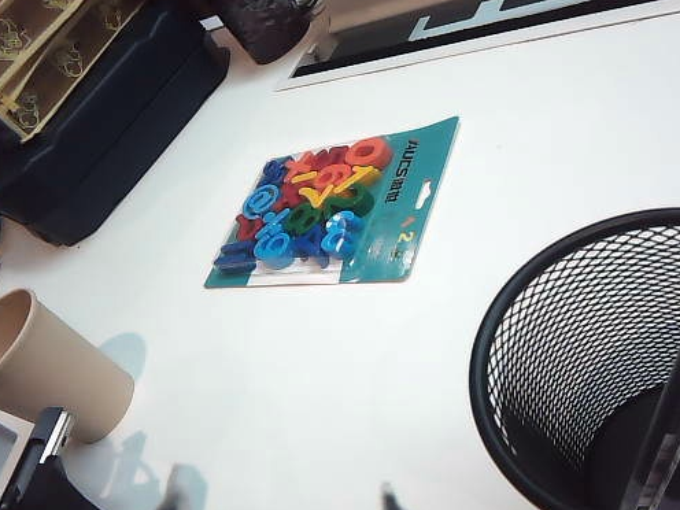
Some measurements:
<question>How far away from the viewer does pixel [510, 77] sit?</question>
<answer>0.414 m.</answer>
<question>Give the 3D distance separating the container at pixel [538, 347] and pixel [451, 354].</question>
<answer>0.111 m.</answer>
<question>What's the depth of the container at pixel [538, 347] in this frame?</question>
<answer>0.195 m.</answer>
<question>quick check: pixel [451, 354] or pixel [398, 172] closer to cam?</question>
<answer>Pixel [451, 354].</answer>
